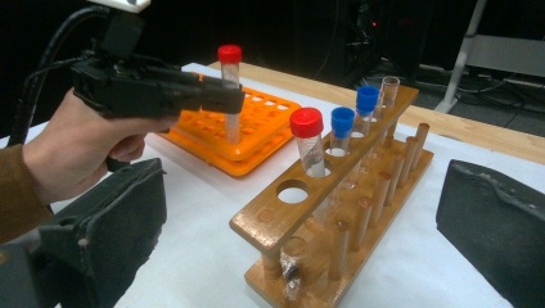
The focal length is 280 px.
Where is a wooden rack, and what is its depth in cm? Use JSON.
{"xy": [316, 252], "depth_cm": 23.1}
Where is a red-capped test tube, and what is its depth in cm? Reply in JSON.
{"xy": [305, 118], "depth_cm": 17.5}
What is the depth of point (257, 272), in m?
0.221
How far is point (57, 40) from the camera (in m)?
0.206
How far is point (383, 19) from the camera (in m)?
1.910
